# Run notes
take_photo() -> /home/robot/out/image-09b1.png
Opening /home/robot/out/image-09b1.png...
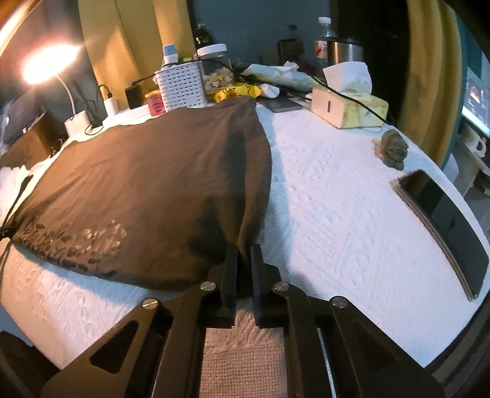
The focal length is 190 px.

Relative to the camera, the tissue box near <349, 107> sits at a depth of 0.223 m.
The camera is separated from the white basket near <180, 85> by 0.340 m.
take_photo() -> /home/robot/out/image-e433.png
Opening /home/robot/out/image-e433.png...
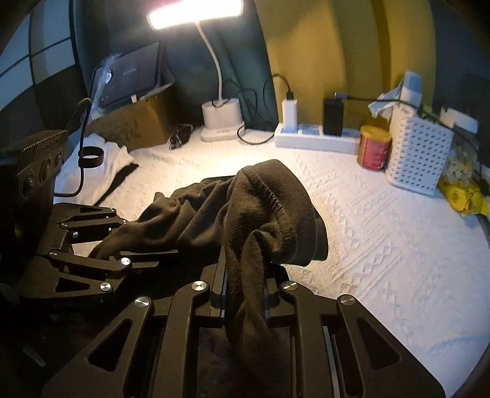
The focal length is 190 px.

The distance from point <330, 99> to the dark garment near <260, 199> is 0.282 m.
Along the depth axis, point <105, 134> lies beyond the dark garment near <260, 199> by 0.281 m.
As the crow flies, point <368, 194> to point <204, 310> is 0.248 m.
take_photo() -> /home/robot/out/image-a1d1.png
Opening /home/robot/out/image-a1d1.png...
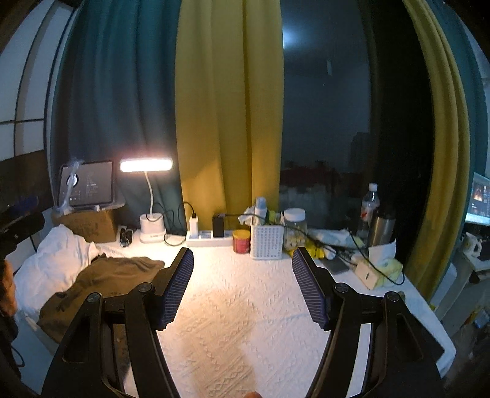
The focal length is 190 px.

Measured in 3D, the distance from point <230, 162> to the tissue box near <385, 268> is 0.553 m.
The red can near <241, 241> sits 0.570 m from the camera.
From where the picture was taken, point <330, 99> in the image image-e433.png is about 0.275 m away.
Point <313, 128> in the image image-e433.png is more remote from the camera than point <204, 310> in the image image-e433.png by 0.271 m.
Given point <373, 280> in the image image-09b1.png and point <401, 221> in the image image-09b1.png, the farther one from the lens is point <401, 221> in the image image-09b1.png.
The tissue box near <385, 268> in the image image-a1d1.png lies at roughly 0.362 m from the camera.
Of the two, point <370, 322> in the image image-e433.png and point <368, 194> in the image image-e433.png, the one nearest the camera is point <370, 322> in the image image-e433.png.
